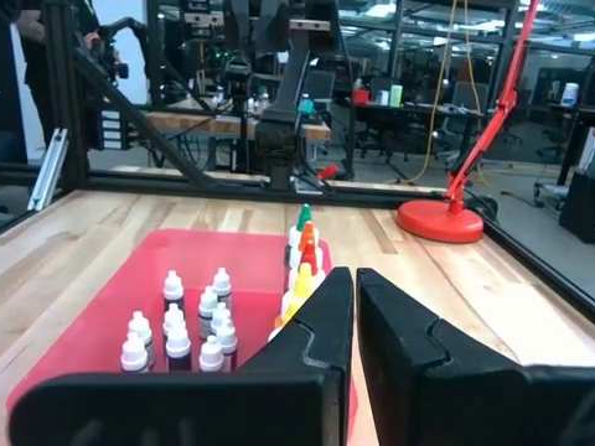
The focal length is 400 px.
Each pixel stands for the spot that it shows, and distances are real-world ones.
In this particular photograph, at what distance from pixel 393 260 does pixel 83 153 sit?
0.581 m

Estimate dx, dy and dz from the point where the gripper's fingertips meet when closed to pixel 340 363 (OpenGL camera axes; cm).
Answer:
(-1.1, -0.2, 4.9)

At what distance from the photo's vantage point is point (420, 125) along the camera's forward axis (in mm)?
3830

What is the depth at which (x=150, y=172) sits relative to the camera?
83.8 cm

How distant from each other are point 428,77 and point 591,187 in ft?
5.642

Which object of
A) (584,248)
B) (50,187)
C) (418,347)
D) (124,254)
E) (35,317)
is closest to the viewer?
(418,347)

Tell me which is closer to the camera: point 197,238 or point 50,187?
point 197,238

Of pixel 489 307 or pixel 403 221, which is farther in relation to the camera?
pixel 403 221

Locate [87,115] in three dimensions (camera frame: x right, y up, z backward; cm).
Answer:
(-37.9, 19.4, -75.3)

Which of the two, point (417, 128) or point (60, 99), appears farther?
point (417, 128)

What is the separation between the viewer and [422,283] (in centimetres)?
51.1

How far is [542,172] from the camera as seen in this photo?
438.4cm

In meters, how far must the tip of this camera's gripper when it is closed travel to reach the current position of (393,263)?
0.466

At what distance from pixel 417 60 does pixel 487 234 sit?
11.546 feet

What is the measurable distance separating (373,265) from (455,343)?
493mm

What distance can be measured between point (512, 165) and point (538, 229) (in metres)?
1.537

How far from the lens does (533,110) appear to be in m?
4.020

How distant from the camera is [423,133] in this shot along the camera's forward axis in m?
3.848

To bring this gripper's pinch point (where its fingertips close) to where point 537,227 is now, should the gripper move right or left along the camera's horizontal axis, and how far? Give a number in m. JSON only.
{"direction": "right", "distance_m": 1.905}

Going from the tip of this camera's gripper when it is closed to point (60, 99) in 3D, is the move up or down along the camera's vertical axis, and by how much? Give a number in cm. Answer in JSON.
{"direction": "up", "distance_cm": 22.7}

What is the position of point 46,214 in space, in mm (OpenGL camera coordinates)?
(-382, 12, -638)

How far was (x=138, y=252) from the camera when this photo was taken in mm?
389

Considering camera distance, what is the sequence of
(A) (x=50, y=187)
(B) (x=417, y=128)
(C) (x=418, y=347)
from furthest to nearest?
(B) (x=417, y=128) → (A) (x=50, y=187) → (C) (x=418, y=347)

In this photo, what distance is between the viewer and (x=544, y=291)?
50.5 centimetres

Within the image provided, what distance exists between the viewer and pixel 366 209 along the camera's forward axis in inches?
30.30

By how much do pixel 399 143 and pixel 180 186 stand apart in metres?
3.446

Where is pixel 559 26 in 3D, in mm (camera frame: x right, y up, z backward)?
(2528, 1897, -3704)
